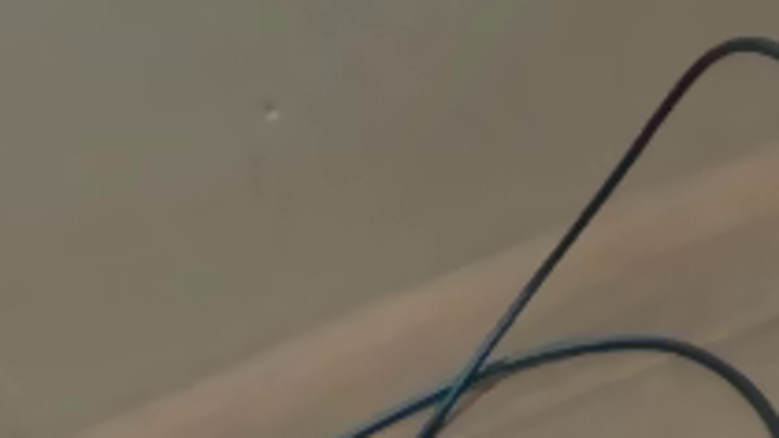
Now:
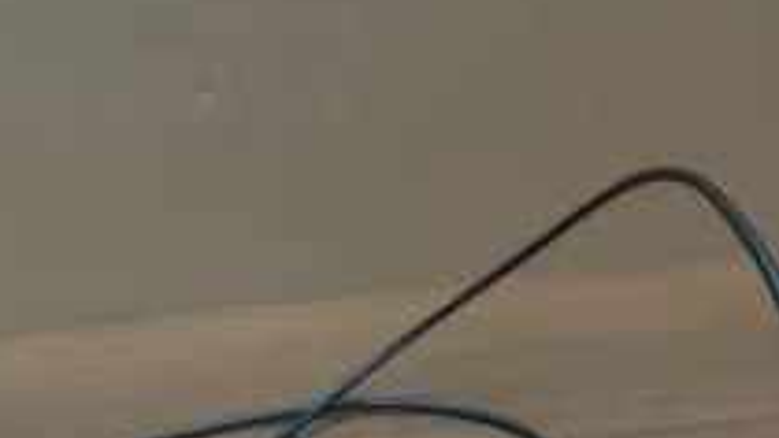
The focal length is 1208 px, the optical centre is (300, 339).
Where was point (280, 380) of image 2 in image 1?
[421, 365]
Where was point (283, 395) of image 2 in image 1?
[428, 378]
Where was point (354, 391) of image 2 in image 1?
[493, 355]
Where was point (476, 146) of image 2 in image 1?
[552, 77]
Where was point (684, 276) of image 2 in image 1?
out of view
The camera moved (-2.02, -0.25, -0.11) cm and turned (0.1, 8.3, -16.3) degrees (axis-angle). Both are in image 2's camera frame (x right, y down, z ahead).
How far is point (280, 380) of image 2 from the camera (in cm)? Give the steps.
Match in image 1: (421, 365)
Lens distortion: small
Corrected for the turn = (421, 365) rotated by (-0.1, -8.3, 16.3) degrees = (236, 375)
Parallax in x = 236 - 280 = -44 px
Pixels from centre = 236 - 300 = -64 px
Depth = (focal length * move right - pixels from centre * move ahead) / parallax = (1208 * (-2.02) - (-64) * (-0.11)) / (-44) = (-2440.16 - 7.04) / (-44) = -2447.2 / (-44) = 55.6 cm
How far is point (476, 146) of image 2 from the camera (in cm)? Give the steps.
Match in image 1: (552, 77)
Lens distortion: small
Corrected for the turn = (552, 77) rotated by (-0.1, -8.3, 16.3) degrees = (437, 140)
Parallax in x = 437 - 476 = -39 px
Pixels from centre = 437 - 300 = 137 px
Depth = (focal length * move right - pixels from centre * move ahead) / parallax = (1208 * (-2.02) - 137 * (-0.11)) / (-39) = (-2440.16 - (-15.07)) / (-39) = -2425.09 / (-39) = 62.2 cm
